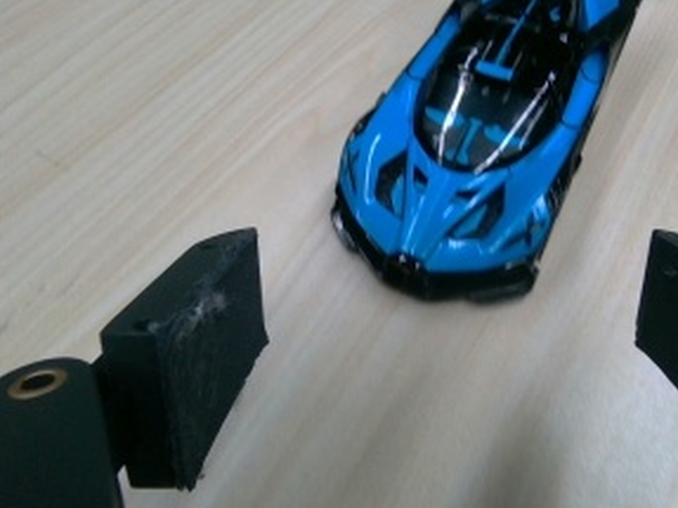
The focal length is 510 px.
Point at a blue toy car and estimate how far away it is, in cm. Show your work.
Position in the image: (459, 159)
Endpoints: (399, 75), (582, 146)
Size in the image = √((582 − 399)² + (146 − 75)²) = 196 px
Actual size ≈ 6.2 cm
Distance = focal length × actual size / size in the image = 510 × 6.2 / 196 = 16.1 cm
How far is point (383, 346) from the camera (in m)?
0.146
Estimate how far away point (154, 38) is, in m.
0.224
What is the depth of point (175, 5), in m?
0.237
